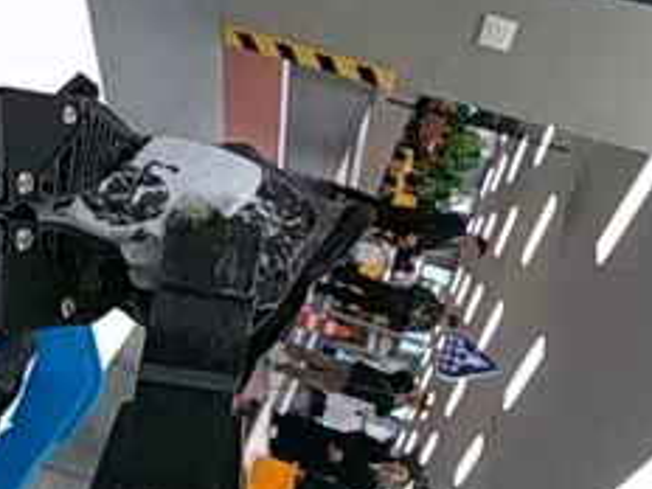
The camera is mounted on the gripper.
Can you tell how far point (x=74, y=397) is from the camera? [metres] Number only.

0.671

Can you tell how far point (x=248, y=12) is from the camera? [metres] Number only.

2.565

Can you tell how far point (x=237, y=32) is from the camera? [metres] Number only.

2.657

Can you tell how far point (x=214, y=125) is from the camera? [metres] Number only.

2.988

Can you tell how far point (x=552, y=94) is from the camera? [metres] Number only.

2.384

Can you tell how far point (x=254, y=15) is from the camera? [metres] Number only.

2.569

